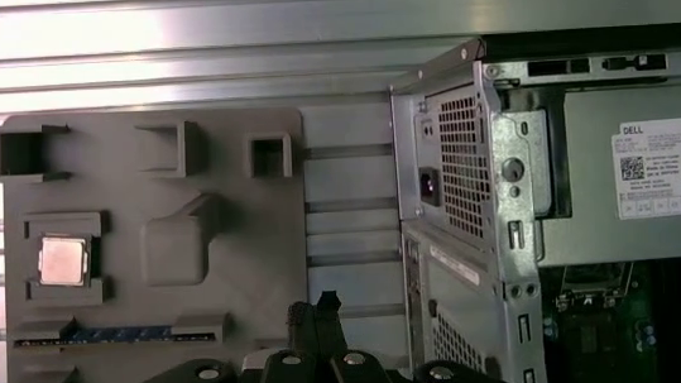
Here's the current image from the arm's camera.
<question>Is the cpu at 63,261 small enough across to fit a 1.5 centimetres opening?</question>
<answer>Nope.</answer>
<question>How far does the camera sit from the cpu at 63,261?</question>
<answer>34.9 centimetres.</answer>
